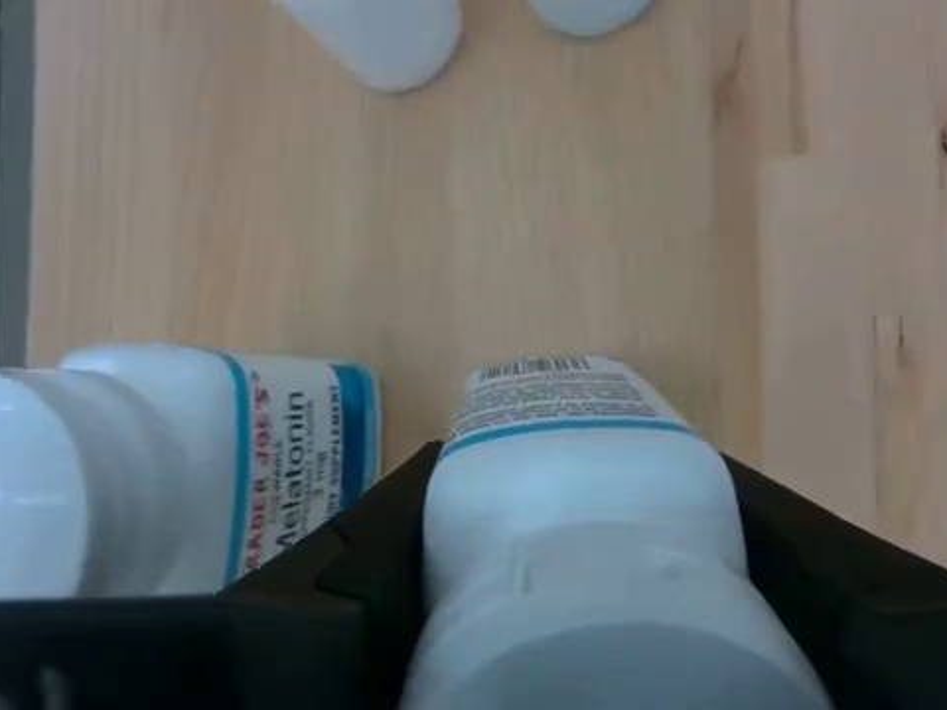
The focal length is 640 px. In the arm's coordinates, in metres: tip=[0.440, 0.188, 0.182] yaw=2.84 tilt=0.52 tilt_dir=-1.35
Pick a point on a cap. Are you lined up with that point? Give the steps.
Cap: pixel (616, 641)
Spot straight below the gripper: (562, 473)
Gap right in the picture: about 0.016 m
Gap up in the picture: about -0.010 m
Picture right, in the arm's axes = (cos(yaw), sin(yaw)) = (cos(2.84), sin(2.84)) = (-0.955, 0.297)
Picture up, in the arm's axes = (-sin(yaw), cos(yaw)) = (-0.297, -0.955)
Move = gap right * picture right + gap up * picture up = 0.016 * (-0.955, 0.297) + (-0.010) * (-0.297, -0.955) = (-0.012, 0.014) m
Target = tip + move = (0.440, 0.188) + (-0.012, 0.014) = (0.428, 0.202) m
Length of the move = sqrt((-0.012)^2 + 0.014^2) = 0.018 m
Lined up (within 0.02 m)? 0.018 < 0.02, so yes
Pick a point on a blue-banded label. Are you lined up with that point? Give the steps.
Blue-banded label: pixel (555, 401)
Spot straight below the gripper: (562, 473)
Gap right in the picture: about 0.003 m
Gap up in the picture: about 0.011 m
Picture right, in the arm's axes = (cos(yaw), sin(yaw)) = (cos(2.84), sin(2.84)) = (-0.955, 0.297)
Picture up, in the arm's axes = (-sin(yaw), cos(yaw)) = (-0.297, -0.955)
Move = gap right * picture right + gap up * picture up = 0.003 * (-0.955, 0.297) + 0.011 * (-0.297, -0.955) = (-0.006, -0.010) m
Target = tip + move = (0.440, 0.188) + (-0.006, -0.010) = (0.434, 0.178) m
Length of the move = sqrt((-0.006)^2 + (-0.010)^2) = 0.012 m
Lined up (within 0.02 m)? 0.012 < 0.02, so yes
